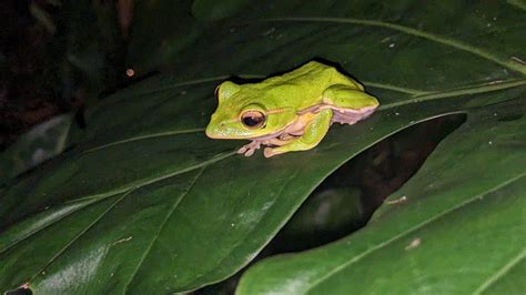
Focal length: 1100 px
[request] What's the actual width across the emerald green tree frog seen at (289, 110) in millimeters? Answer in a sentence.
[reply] The emerald green tree frog seen at (289, 110) is roughly 23 millimeters across.
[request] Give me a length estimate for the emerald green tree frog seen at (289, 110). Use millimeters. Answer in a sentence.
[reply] The true length of the emerald green tree frog seen at (289, 110), not its pixel size, is 50 millimeters.
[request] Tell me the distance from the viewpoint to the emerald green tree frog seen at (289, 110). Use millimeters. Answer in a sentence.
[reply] Seen from the camera, the emerald green tree frog seen at (289, 110) lies at a depth of 333 millimeters.
